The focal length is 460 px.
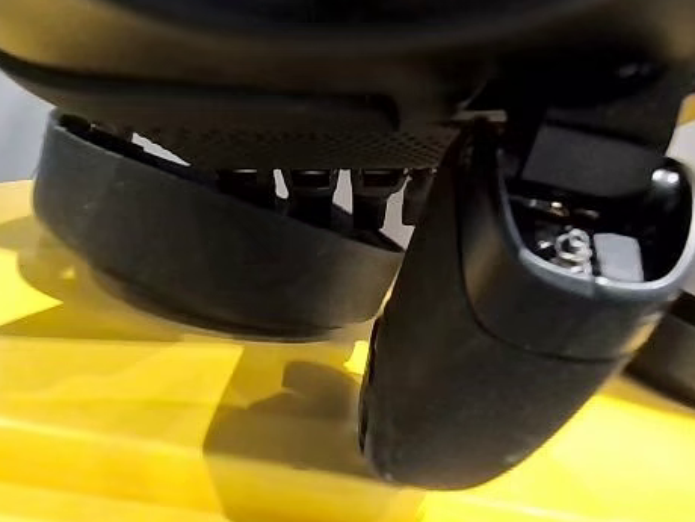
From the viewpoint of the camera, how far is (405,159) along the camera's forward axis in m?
0.080

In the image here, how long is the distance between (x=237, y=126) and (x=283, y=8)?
2.2cm

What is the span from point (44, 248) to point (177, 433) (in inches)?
3.72

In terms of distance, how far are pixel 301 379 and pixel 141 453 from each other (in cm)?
4.2

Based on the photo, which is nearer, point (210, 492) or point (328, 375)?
point (210, 492)

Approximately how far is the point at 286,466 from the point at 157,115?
0.067m

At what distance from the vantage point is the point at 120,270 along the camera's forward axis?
0.410 feet

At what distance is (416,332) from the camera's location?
67 millimetres

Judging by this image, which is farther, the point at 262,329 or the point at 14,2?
the point at 262,329

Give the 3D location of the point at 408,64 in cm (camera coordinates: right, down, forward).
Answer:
(0.7, -2.1, 5.0)

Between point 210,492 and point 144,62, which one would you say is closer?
point 144,62

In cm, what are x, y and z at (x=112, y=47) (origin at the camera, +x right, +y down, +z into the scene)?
(-2.6, -2.3, 5.1)

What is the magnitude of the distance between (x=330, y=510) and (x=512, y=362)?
2.09 inches

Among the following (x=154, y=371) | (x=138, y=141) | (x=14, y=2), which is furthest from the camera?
(x=138, y=141)

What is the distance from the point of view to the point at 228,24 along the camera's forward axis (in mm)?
47

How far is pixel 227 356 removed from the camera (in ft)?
0.382

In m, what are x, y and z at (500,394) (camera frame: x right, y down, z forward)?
(0.021, 0.018, 0.063)

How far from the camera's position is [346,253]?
12.7 cm

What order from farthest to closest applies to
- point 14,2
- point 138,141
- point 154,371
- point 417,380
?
1. point 138,141
2. point 154,371
3. point 417,380
4. point 14,2

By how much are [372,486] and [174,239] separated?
77mm

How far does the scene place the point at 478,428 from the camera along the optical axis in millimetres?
68

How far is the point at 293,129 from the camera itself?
65 mm

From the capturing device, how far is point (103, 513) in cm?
8.0
